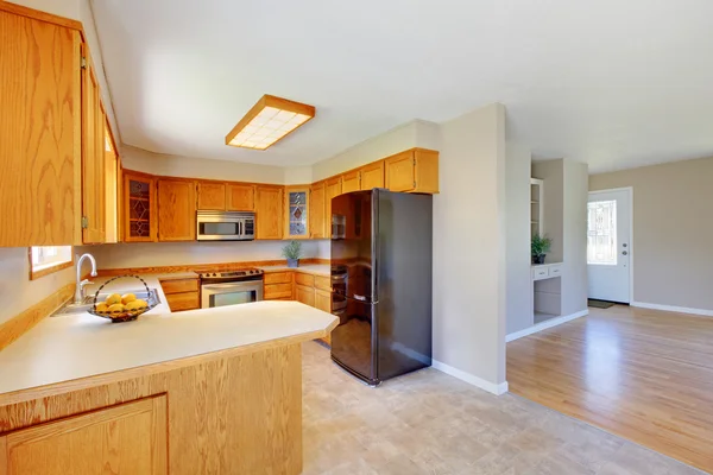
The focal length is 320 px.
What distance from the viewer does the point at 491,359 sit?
282 cm

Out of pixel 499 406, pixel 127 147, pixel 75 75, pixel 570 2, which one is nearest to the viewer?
pixel 75 75

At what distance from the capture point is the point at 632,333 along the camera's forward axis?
14.5 ft

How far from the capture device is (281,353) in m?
1.72

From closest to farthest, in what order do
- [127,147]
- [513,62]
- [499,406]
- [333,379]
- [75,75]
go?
[75,75] < [513,62] < [499,406] < [333,379] < [127,147]

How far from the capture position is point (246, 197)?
4867mm

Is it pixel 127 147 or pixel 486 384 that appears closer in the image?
pixel 486 384

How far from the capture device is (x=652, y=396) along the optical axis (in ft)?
9.00

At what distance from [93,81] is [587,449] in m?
3.54

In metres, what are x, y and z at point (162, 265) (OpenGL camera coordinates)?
(-2.73, -0.39, -4.54)

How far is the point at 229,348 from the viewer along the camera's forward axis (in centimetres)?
141

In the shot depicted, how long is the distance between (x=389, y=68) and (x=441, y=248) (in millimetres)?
1777

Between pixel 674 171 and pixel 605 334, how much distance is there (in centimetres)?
327

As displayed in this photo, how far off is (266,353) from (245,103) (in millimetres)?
2118

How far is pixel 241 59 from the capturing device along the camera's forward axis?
2107 millimetres

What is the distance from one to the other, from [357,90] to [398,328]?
7.04 ft

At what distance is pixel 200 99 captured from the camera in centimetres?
269

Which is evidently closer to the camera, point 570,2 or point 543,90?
point 570,2

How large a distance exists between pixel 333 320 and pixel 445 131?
2301 mm

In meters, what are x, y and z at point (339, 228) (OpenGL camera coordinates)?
(-0.19, 0.10, -3.48)

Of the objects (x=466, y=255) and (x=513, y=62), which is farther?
(x=466, y=255)

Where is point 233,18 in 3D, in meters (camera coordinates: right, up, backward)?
(-0.65, 1.16, -1.71)

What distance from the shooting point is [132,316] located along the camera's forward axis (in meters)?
1.87
